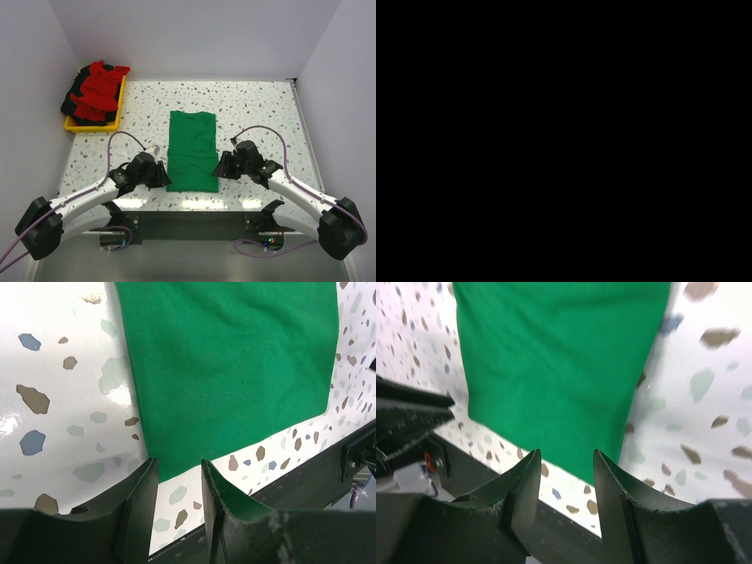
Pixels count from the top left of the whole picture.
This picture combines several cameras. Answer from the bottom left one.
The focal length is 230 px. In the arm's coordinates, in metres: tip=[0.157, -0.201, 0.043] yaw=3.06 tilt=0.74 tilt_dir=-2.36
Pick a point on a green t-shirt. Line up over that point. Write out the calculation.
Green t-shirt: at (235, 365)
Spot straight below the gripper: (160, 447)
Error right in the image ≈ 0.068 m
Error up in the image ≈ 0.059 m
Image right, in the arm's axes = (cos(yaw), sin(yaw)) = (cos(3.06), sin(3.06)) = (-0.997, 0.082)
Image up, in the arm's axes = (-sin(yaw), cos(yaw)) = (-0.082, -0.997)
Move = error right × image right + error up × image up = 0.068 × (-0.997, 0.082) + 0.059 × (-0.082, -0.997) = (-0.073, -0.053) m
Target = tip + move = (0.157, -0.201) + (-0.073, -0.053) = (0.084, -0.254) m
Length of the move = √((-0.073)² + (-0.053)²) = 0.090 m
Lined up before the move (within 0.02 m)? 0.090 ≥ 0.02, so no
